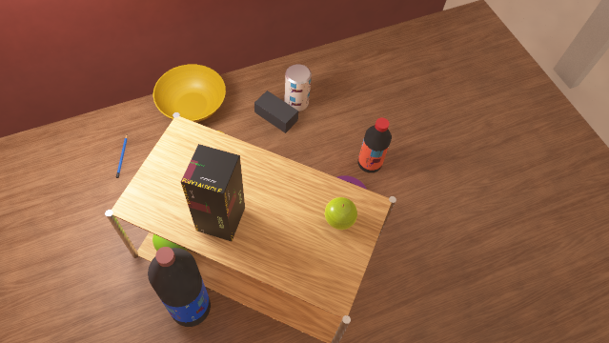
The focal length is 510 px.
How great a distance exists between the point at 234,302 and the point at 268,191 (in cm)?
28.3

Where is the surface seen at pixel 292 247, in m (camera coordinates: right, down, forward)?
(-0.024, 0.141, 0.951)

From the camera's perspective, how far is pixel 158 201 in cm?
98.2

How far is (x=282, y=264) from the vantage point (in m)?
0.93

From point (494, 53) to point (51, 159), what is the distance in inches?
49.69

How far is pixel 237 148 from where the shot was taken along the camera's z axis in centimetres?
105.3

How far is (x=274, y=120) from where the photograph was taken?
1.34 m

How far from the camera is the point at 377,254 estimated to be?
119.3cm

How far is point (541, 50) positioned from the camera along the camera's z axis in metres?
2.44

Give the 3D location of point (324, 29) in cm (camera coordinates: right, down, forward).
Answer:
(6.5, -47.2, 170.7)

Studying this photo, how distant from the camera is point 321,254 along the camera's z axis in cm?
94.7

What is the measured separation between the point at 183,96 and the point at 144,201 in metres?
0.48

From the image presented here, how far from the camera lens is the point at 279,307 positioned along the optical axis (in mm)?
1112

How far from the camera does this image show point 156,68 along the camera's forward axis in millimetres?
1542

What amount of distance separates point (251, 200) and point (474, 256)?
55.5 cm

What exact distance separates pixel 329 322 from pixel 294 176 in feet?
1.08

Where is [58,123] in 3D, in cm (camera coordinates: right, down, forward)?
(-65.3, -12.7, 132.6)
